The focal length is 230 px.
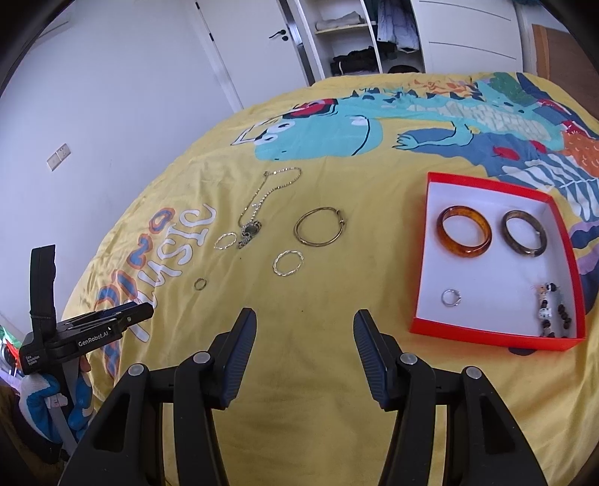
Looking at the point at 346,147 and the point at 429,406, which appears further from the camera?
the point at 346,147

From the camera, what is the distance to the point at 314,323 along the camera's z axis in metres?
0.23

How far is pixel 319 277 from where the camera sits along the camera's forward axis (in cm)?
26.0

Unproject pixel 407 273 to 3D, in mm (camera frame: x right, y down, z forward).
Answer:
(109, 20, 228)

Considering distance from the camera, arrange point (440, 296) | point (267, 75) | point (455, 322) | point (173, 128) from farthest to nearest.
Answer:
1. point (267, 75)
2. point (173, 128)
3. point (440, 296)
4. point (455, 322)

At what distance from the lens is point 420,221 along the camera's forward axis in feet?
0.85

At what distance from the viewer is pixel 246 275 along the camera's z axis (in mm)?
294

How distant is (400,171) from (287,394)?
0.34 metres

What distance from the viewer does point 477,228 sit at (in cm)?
22.6

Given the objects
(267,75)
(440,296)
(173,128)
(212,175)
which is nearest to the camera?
(440,296)

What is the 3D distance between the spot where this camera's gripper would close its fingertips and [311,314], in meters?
0.11

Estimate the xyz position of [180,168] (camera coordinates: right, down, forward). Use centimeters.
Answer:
(-43.3, -30.1, 67.9)

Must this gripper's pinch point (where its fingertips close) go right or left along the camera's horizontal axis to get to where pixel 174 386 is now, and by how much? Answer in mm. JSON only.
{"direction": "left", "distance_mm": 44}

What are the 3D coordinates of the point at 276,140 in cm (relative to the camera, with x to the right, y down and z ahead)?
(-7.3, -29.5, 54.2)

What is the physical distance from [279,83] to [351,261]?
6.768 ft

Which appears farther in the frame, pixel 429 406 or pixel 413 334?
pixel 413 334

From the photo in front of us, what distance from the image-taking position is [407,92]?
58.5 centimetres

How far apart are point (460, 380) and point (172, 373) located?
10.9 centimetres

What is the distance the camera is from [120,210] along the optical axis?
1143 millimetres

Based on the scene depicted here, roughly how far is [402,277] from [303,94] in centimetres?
98.4

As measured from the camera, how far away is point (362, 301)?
0.23m

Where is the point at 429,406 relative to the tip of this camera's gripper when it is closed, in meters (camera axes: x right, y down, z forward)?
(0.036, 0.009, -0.079)

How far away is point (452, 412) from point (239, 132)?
2.884 feet

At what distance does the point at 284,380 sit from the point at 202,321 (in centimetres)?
13.3

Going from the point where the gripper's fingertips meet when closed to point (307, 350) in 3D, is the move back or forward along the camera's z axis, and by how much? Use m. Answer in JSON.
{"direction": "forward", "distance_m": 0.078}

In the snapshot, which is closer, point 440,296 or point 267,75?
point 440,296

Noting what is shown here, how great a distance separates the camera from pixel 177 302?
292 mm
